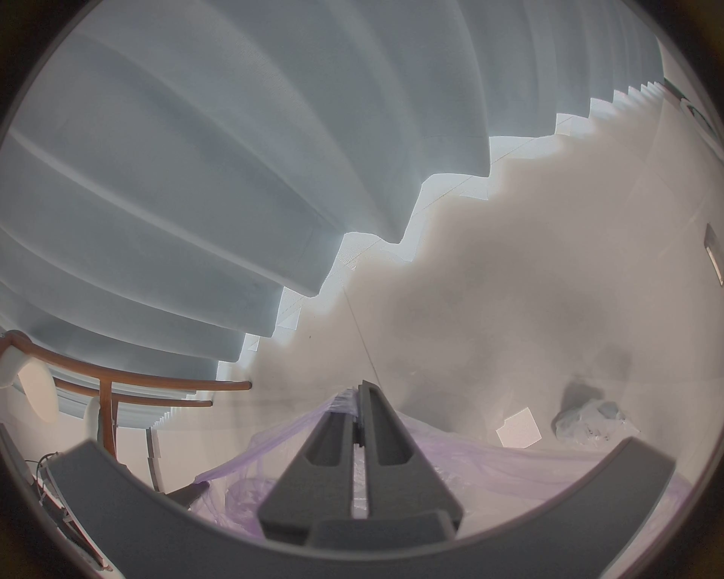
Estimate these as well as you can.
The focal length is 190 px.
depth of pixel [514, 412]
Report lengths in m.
Maybe 0.194 metres.
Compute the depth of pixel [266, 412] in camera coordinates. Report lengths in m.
Approximately 0.426 metres.
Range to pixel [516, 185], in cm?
Estimated at 28.2 centimetres.
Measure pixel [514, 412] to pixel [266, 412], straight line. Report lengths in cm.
Around 53.3 centimetres, point to point.
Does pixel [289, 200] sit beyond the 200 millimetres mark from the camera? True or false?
True
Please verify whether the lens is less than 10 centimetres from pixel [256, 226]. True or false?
False
